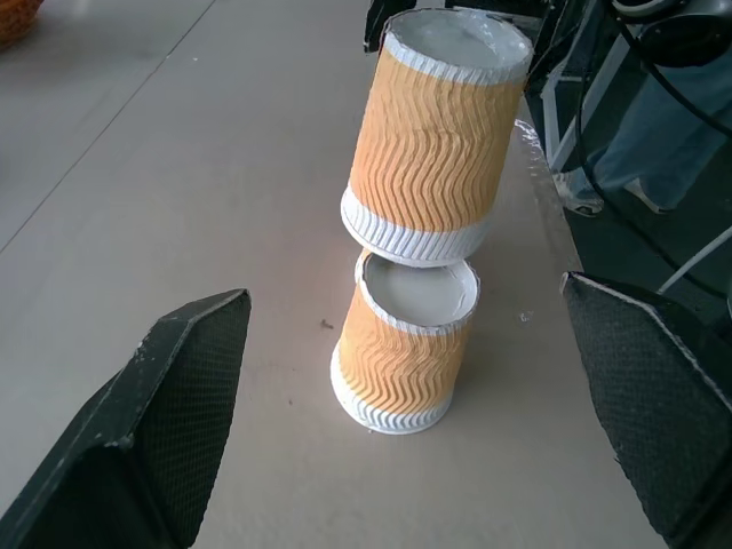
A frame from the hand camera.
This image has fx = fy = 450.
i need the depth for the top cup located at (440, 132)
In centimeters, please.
15.2 cm
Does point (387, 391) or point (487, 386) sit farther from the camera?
point (487, 386)
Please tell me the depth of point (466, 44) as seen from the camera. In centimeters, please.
15.4 cm
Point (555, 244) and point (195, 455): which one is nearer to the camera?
point (195, 455)
